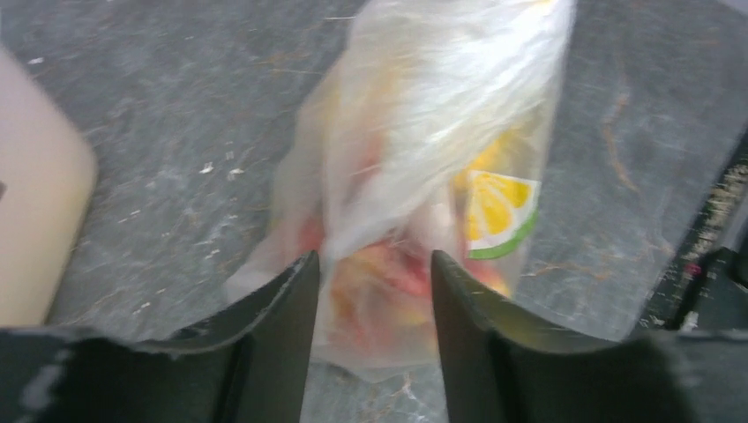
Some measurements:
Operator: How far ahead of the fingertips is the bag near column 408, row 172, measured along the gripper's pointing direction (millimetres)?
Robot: 49 millimetres.
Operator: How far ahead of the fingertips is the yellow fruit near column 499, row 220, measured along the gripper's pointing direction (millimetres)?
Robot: 57 millimetres.
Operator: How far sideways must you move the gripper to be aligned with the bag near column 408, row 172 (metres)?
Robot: 0.016 metres right.
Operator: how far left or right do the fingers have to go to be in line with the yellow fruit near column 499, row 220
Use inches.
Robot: 2.8 inches right.
